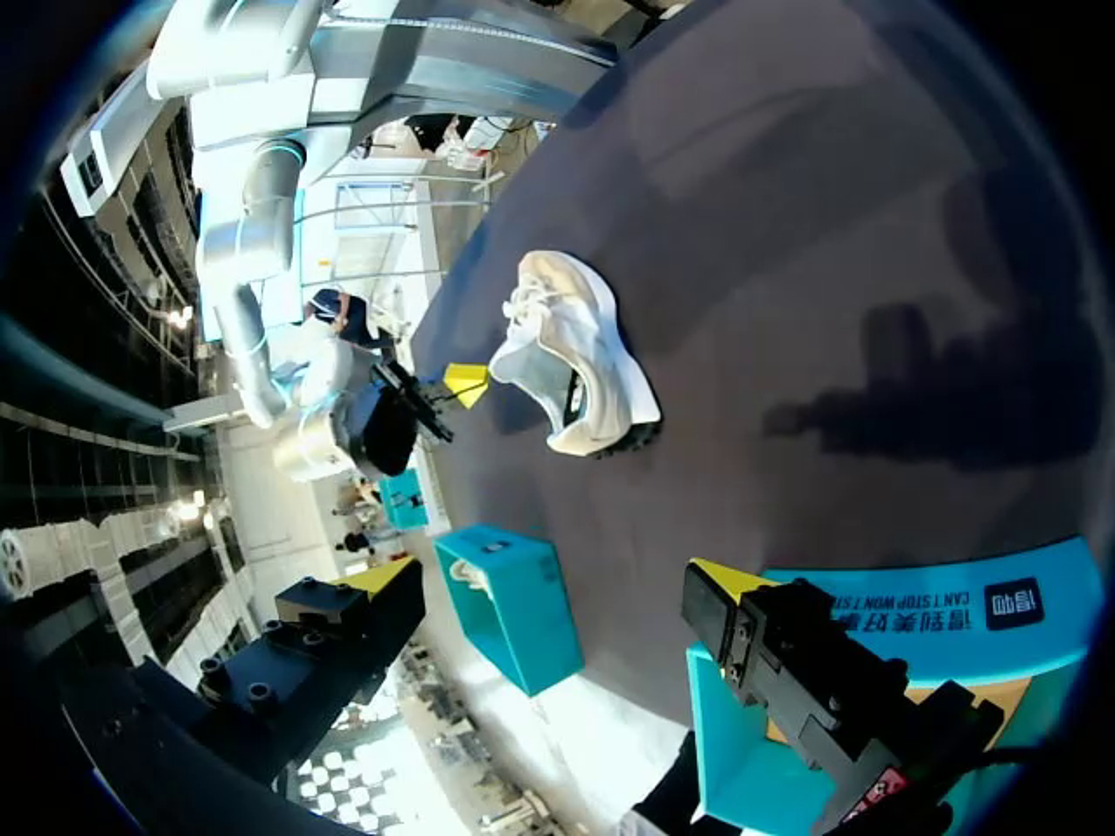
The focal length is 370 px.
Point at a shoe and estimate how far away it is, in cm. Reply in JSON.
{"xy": [575, 349], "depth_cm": 37.4}
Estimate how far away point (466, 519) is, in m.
1.04
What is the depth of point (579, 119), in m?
0.39
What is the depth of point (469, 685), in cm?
552.9
